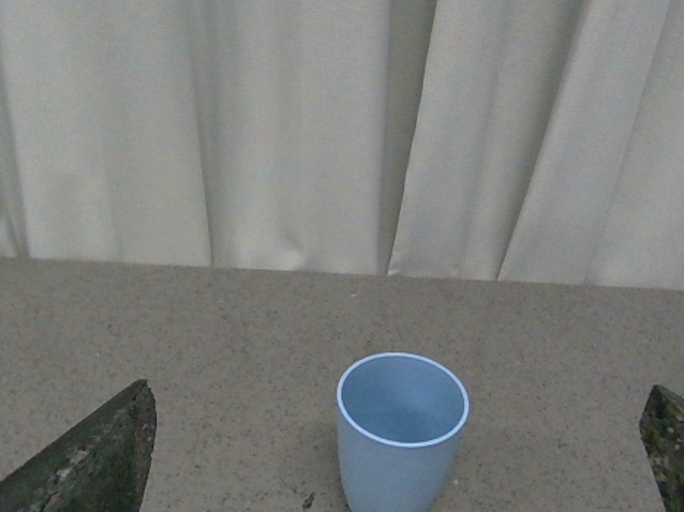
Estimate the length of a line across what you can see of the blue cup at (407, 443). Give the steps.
Physical size ~ 6.9 cm
Edge pixels: (339, 443), (457, 443)
Size in the image = 457 - 339 = 118 px
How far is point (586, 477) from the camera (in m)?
0.44
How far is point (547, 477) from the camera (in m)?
0.44
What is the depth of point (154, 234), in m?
0.64
